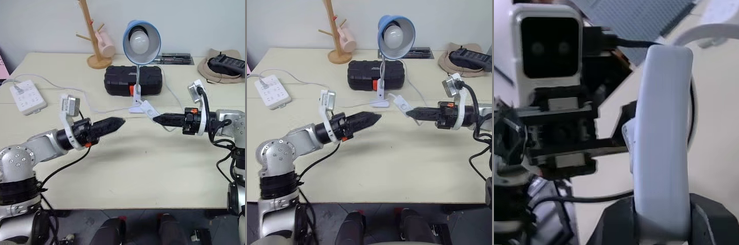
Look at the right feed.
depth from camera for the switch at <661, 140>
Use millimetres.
88 millimetres.
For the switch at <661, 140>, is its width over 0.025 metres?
Nope.
